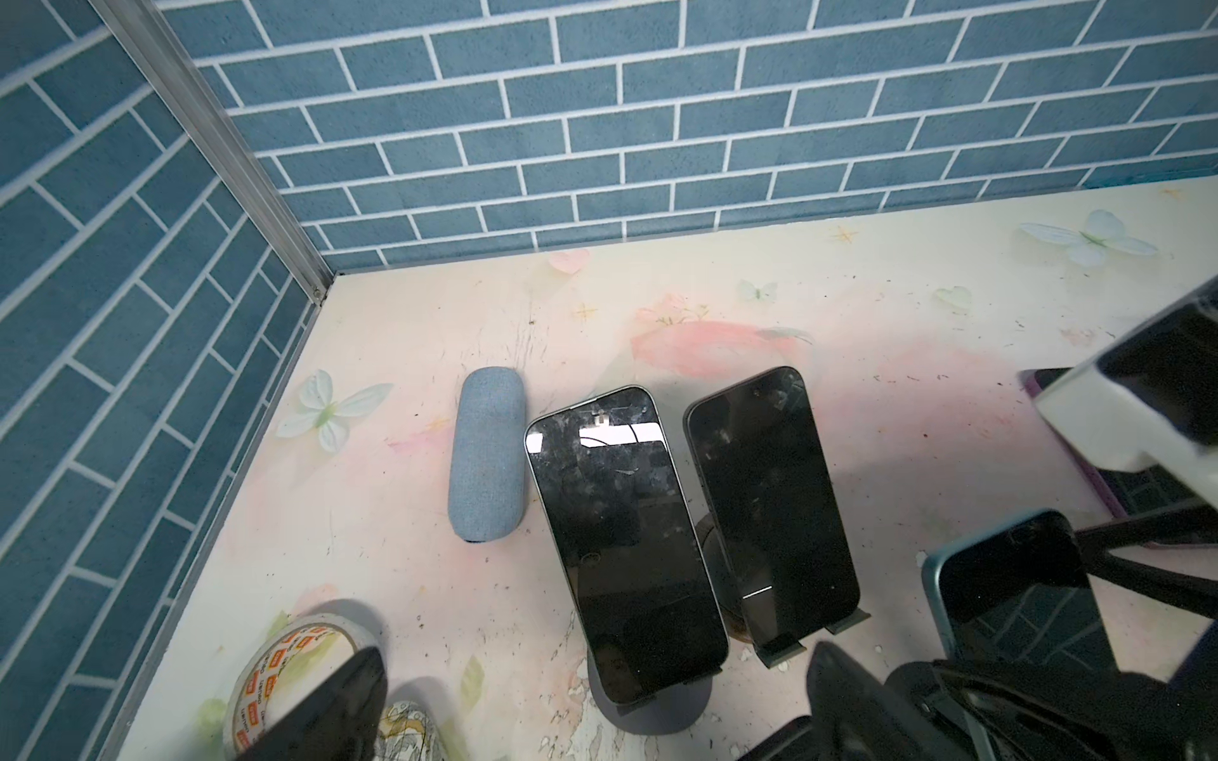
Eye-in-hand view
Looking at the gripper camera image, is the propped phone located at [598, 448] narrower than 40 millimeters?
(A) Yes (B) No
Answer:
B
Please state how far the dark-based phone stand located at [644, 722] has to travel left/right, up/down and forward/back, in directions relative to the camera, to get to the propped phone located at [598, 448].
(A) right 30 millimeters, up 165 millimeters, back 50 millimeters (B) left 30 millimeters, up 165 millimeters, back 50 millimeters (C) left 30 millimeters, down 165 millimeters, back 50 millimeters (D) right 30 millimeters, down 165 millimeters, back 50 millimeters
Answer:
B
